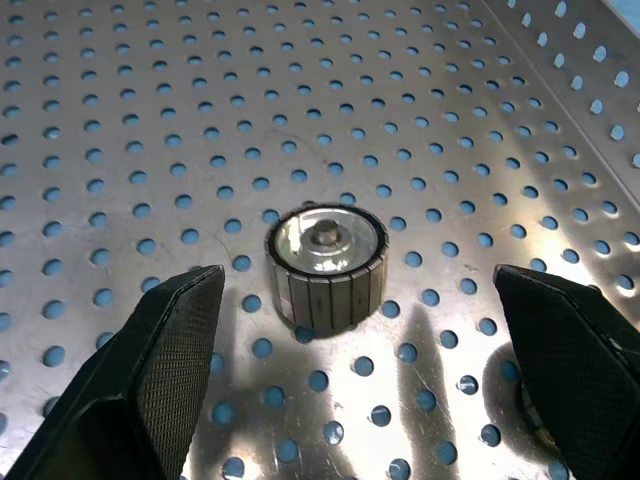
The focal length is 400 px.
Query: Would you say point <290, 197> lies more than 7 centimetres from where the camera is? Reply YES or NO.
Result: YES.
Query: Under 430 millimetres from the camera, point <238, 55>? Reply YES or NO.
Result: YES.
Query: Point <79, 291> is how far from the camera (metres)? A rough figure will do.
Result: The distance from the camera to point <79, 291> is 0.13 metres.
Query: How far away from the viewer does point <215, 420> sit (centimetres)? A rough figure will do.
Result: The depth of point <215, 420> is 12 centimetres.
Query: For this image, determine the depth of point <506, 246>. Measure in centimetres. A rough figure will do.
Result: In camera coordinates, point <506, 246> has a depth of 15 centimetres.
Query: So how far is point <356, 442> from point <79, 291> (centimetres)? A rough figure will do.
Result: Going straight from point <356, 442> to point <79, 291> covers 10 centimetres.
